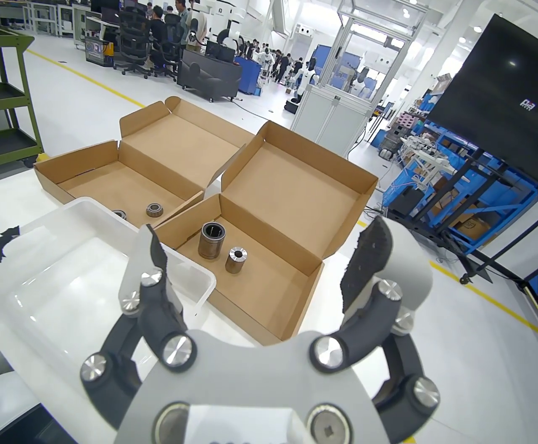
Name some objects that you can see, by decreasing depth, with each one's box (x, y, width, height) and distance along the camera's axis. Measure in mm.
1. white humanoid robot: [253, 48, 22, 37]; 5183 mm
2. white humanoid robot: [291, 57, 28, 46]; 4031 mm
3. black office chair: [151, 23, 30, 59]; 3148 mm
4. white humanoid robot: [193, 0, 54, 49]; 2728 mm
5. black office chair: [113, 11, 38, 68]; 2671 mm
6. black flat-screen monitor: [101, 7, 19, 17]; 2604 mm
7. black flat-screen monitor: [91, 0, 28, 13]; 2592 mm
8. open cardboard box: [34, 97, 220, 130]; 558 mm
9. open cardboard box: [156, 122, 221, 223]; 505 mm
10. metal bearing: [146, 203, 18, 14]; 484 mm
11. metal cylinder: [198, 222, 28, 37]; 447 mm
12. metal cylinder: [225, 246, 23, 28]; 434 mm
13. translucent plastic bin: [0, 198, 216, 196]; 331 mm

